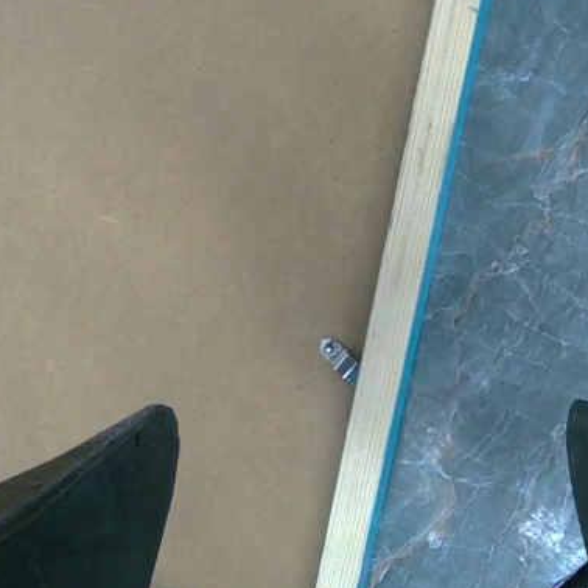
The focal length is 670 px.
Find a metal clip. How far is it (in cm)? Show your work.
Position in the image: (336, 353)
Endpoints: (322, 339), (355, 376)
Apparent size = √((355 − 322)² + (376 − 339)²) = 50 px
Real size ≈ 1.8 cm
Distance = focal length × real size / apparent size = 670 × 1.8 / 50 = 24.1 cm
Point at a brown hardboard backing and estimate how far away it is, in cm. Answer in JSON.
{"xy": [53, 156], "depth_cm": 26.2}
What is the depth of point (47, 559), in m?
0.090
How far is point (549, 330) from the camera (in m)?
0.228
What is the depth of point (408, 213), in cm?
23.2
